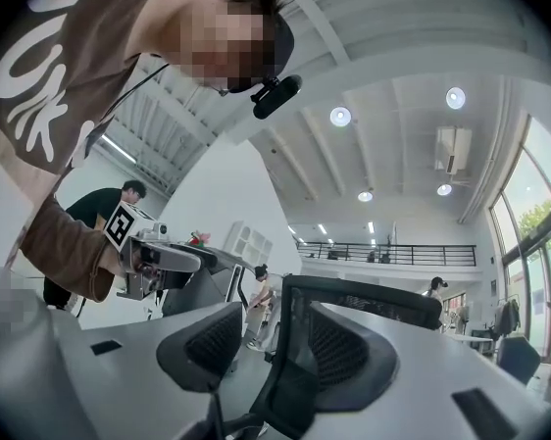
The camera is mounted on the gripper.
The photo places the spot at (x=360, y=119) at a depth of 12 feet.
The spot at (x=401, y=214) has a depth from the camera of 17 feet.
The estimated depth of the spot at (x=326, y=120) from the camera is 14 feet.
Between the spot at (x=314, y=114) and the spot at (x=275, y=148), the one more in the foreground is the spot at (x=314, y=114).
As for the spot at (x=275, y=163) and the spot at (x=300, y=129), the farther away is the spot at (x=275, y=163).
